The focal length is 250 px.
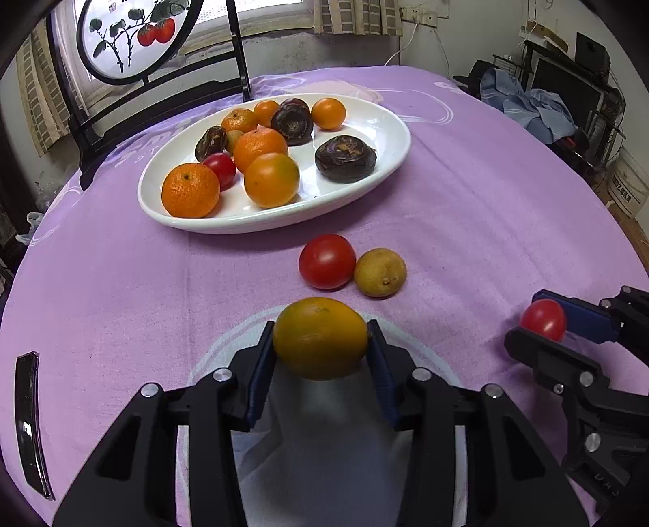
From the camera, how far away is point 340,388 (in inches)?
4.31

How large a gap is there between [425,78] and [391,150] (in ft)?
1.271

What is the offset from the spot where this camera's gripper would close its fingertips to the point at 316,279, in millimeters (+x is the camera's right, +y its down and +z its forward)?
(-2, -28, 0)

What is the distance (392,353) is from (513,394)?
8.6 cm

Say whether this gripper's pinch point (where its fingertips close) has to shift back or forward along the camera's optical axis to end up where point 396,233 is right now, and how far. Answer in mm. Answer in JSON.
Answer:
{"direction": "forward", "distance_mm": 30}

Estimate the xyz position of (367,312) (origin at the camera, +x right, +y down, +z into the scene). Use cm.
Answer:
(2.5, 2.5, 13.1)

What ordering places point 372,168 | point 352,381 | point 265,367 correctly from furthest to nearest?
point 372,168 → point 352,381 → point 265,367

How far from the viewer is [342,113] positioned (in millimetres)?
231

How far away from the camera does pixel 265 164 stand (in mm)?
149

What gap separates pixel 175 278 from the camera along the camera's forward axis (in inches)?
5.96

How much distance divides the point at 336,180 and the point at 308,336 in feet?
0.433

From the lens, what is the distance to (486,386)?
0.065m

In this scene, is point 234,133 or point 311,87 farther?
point 311,87

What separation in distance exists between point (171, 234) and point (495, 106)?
112.7 cm

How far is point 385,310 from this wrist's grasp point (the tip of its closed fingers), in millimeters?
37

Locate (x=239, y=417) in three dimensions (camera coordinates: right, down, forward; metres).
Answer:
(-0.024, 0.046, 0.063)

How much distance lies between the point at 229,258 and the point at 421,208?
14.3 cm

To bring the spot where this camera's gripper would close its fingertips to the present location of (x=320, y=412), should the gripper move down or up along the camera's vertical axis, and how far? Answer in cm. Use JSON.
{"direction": "down", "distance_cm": 3.4}

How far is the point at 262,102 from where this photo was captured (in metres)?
0.247

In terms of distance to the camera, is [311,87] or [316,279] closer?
[316,279]

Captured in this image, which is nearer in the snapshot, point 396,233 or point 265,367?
point 265,367

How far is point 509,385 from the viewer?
9.6 cm

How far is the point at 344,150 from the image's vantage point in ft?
0.556

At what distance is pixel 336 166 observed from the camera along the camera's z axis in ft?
0.558

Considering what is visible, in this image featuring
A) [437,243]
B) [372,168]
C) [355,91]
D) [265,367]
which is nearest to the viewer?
[265,367]

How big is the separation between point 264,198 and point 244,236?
0.032 metres

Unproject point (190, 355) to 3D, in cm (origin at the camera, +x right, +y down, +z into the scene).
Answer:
(-7.4, 5.0, 12.1)
